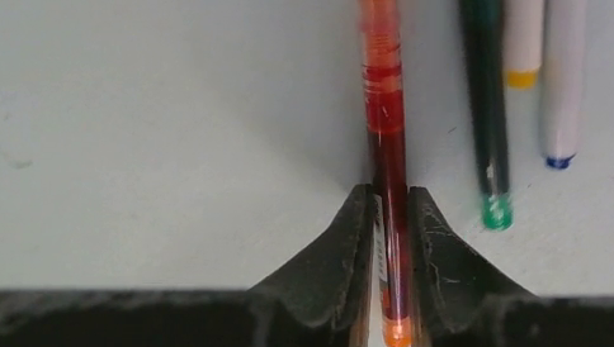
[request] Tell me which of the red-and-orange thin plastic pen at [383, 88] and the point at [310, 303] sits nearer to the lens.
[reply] the point at [310, 303]
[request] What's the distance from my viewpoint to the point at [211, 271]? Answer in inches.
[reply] 6.5 in
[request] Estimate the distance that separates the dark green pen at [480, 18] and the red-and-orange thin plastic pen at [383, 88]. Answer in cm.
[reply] 2.9 cm
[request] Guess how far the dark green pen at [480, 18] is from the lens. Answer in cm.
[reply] 12.4 cm
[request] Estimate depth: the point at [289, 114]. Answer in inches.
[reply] 5.5 in
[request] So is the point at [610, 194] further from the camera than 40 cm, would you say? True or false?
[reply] false
